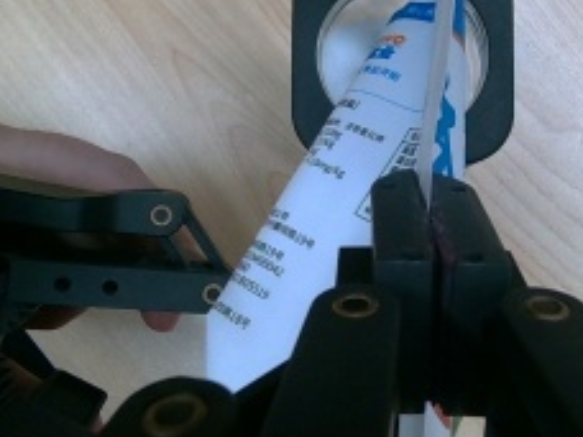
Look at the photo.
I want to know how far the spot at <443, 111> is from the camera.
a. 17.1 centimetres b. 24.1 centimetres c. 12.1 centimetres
c.
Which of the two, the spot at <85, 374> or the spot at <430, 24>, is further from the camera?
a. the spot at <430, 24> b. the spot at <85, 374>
b.
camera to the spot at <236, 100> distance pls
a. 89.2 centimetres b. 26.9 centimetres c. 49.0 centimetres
b.
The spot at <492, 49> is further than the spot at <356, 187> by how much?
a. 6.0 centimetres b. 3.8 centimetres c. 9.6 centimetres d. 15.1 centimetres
b.
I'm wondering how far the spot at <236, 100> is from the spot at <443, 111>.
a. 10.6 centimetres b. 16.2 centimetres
b.
